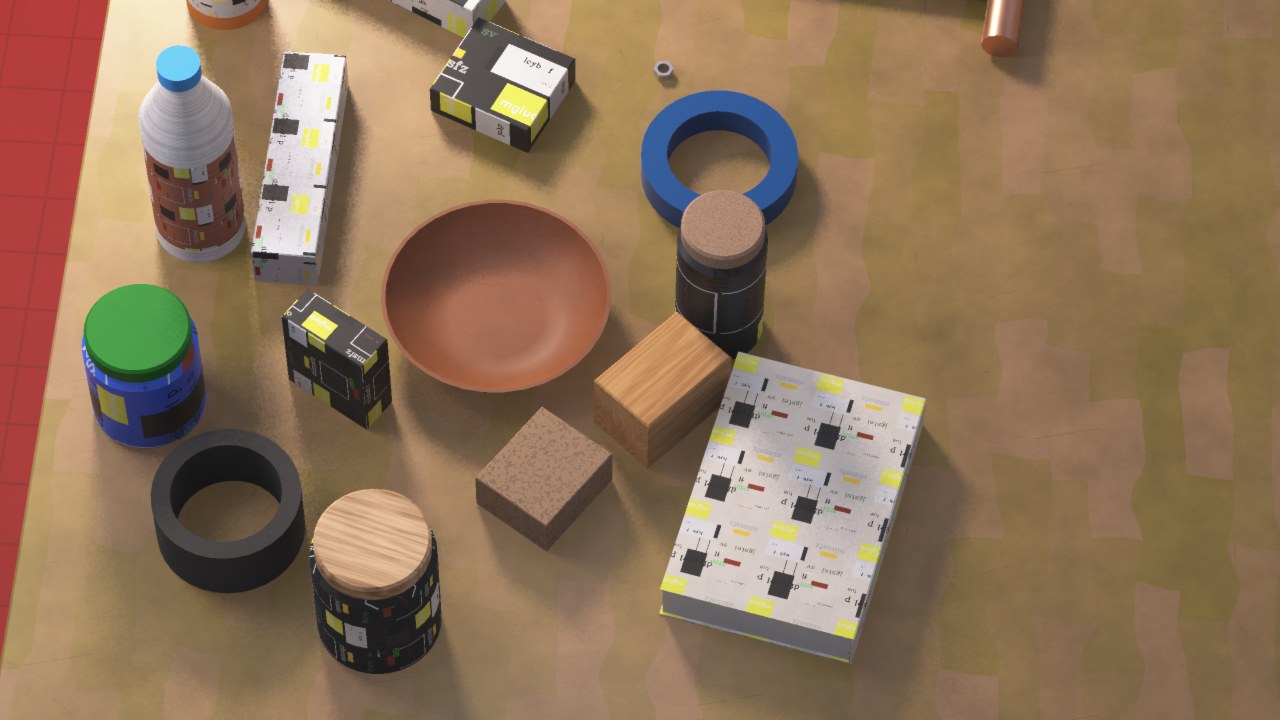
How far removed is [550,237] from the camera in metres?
3.008

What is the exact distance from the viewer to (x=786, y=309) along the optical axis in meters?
3.001

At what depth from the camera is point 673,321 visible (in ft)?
9.602

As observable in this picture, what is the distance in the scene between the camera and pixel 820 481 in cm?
288.5

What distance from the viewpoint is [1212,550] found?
2899mm

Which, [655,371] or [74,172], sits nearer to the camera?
[655,371]

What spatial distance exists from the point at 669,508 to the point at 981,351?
0.840 ft

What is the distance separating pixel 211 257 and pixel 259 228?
4.9 centimetres

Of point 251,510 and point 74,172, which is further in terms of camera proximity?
point 74,172

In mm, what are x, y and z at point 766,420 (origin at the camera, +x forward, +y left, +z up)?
(2911, -87, -42)

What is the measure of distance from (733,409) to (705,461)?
46 millimetres

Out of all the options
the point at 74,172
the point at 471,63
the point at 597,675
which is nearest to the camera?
the point at 597,675

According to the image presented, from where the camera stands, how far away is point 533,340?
9.777 ft

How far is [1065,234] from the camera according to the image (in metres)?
3.037

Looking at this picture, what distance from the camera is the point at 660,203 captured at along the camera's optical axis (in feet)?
9.940

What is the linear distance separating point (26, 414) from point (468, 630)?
0.942 metres

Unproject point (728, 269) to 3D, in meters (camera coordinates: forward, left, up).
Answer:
(2.878, -0.060, 0.062)
